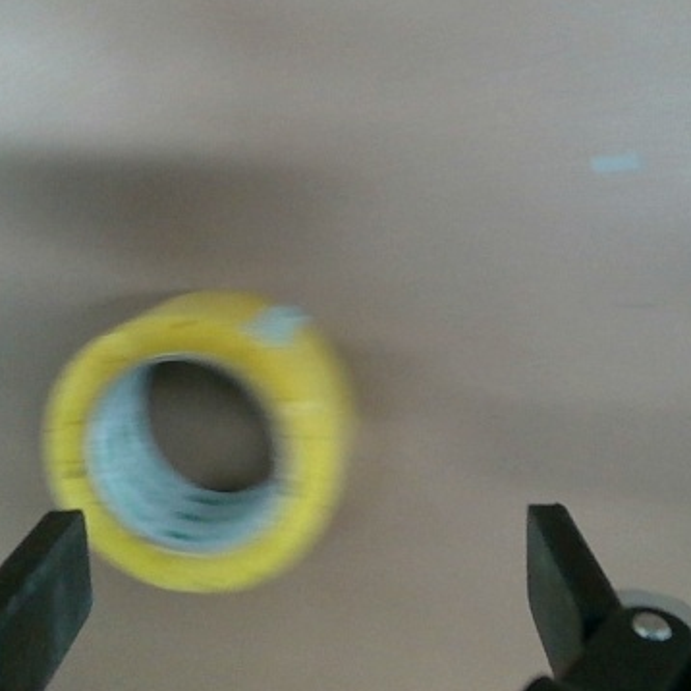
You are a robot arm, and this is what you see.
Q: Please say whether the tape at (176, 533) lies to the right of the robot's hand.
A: No.
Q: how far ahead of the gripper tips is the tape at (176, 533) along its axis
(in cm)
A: ~11.5 cm.
